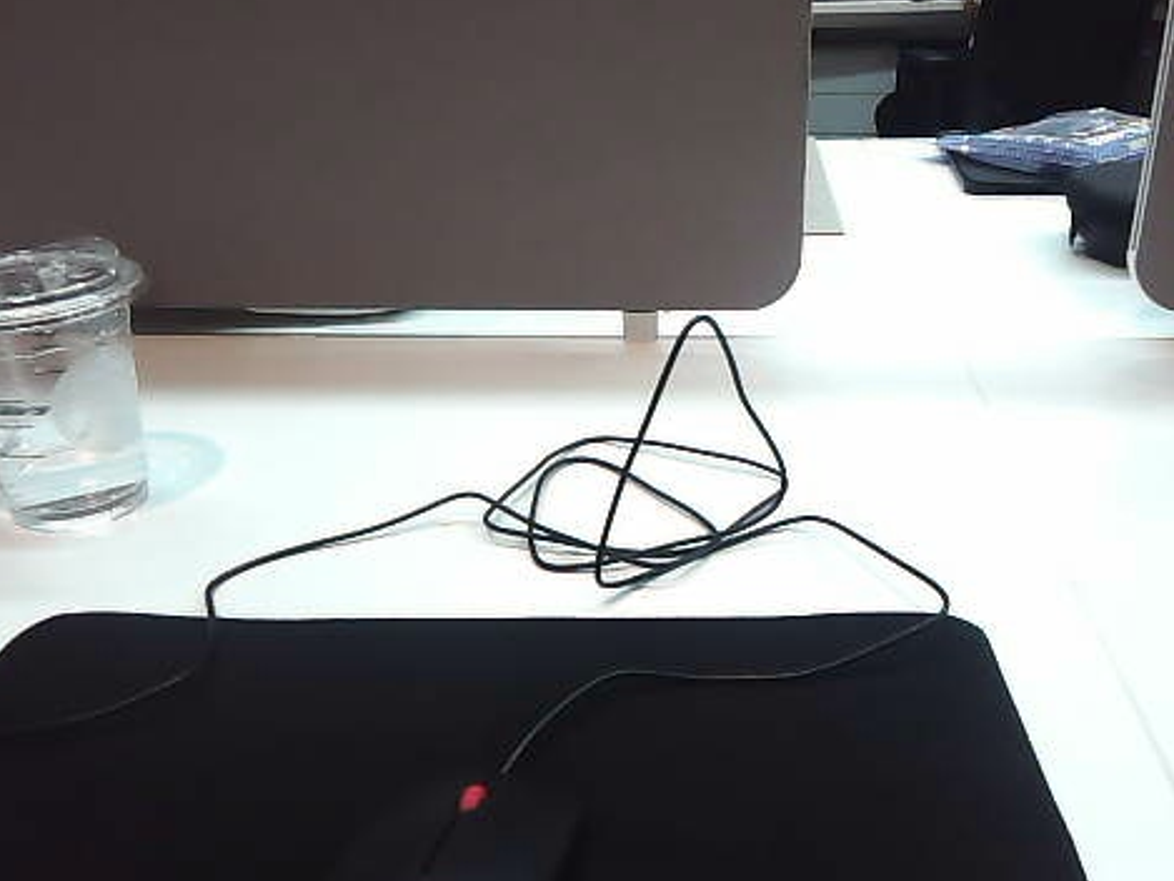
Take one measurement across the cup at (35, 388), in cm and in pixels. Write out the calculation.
True size ≈ 12.3 cm
Edges: (12, 251), (60, 529)
Size in pixels = √((60 - 12)² + (529 - 251)²) = 282 px
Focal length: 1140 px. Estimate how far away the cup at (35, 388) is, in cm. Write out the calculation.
Depth = focal length × true size / size in pixels = 1140 × 12.3 / 282 = 49.7 cm
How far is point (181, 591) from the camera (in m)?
0.464
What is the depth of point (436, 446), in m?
0.589
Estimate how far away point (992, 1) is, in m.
2.776
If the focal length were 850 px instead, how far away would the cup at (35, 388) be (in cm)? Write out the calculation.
Depth = focal length × true size / size in pixels = 850 × 12.3 / 282 = 37.1 cm
